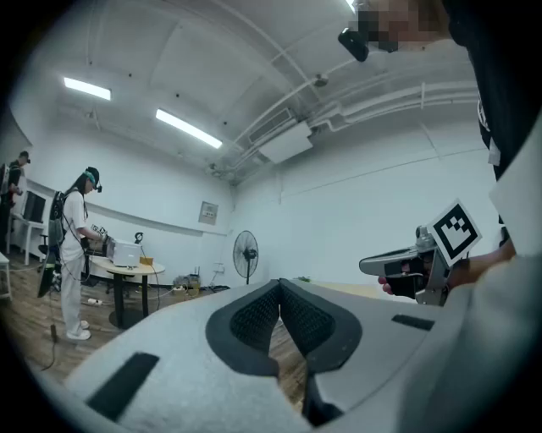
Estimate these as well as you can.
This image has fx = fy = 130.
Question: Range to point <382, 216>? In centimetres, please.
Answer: 124.7

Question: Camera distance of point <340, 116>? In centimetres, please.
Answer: 164.4

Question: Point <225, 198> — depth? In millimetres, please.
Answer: 3415

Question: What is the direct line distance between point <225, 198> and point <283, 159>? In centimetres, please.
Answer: 196.3

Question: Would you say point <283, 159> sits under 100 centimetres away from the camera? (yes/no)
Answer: no

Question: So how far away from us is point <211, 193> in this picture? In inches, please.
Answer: 122.5

